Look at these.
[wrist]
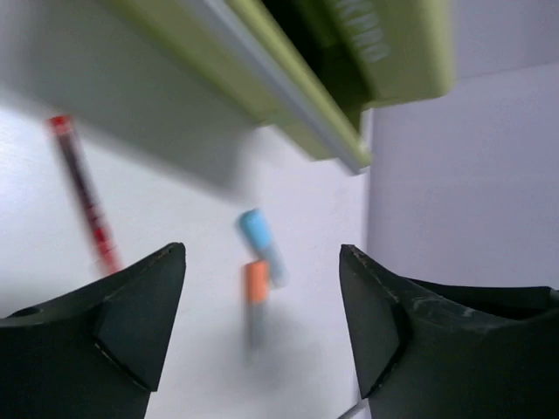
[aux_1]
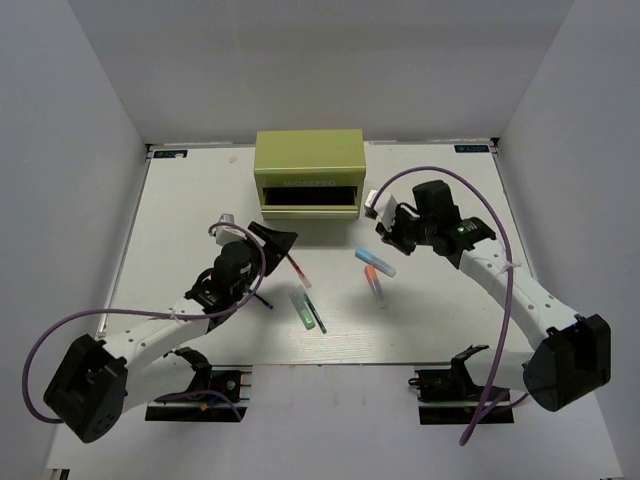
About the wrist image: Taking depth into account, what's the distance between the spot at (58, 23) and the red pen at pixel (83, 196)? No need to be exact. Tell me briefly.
Around 0.11m.
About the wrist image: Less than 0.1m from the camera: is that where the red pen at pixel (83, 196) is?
No
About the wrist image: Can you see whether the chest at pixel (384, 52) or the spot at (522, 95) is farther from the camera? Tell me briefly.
Looks like the spot at (522, 95).
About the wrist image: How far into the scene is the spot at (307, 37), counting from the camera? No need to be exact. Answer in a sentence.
I'd say 0.29m.
